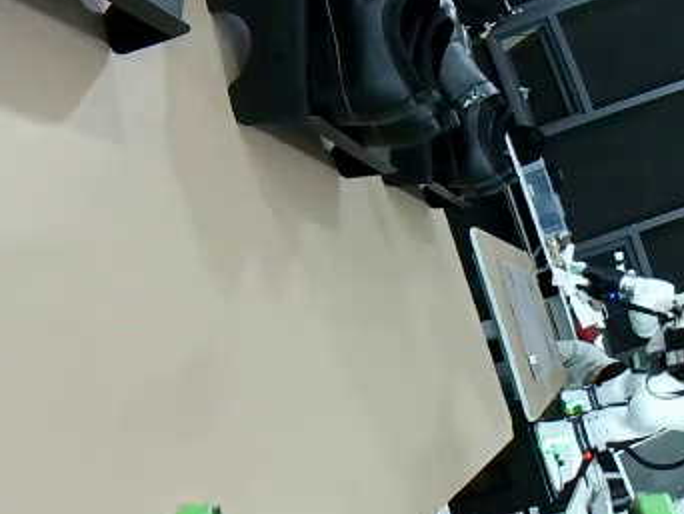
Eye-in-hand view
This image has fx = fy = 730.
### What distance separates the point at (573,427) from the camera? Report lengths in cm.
207.3

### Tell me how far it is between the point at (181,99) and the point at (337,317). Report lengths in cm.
24.8

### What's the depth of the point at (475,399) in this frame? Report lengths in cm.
101.8

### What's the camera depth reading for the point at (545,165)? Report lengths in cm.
473.5

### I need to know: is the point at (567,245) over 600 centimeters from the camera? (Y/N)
N.

